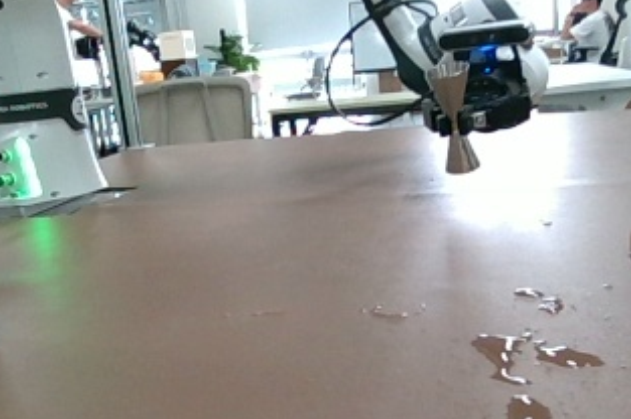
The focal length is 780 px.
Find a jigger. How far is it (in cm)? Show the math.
Pixel: (444, 79)
Opposite edges: (446, 59), (458, 171)
Size in the image = √((458 - 446)² + (171 - 59)²) = 113 px
Physical size ≈ 12.8 cm
Depth = focal length · physical size / size in the image = 780 · 12.8 / 113 = 88.4 cm
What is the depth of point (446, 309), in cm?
50.0
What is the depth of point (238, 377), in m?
0.423
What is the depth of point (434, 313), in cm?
49.3
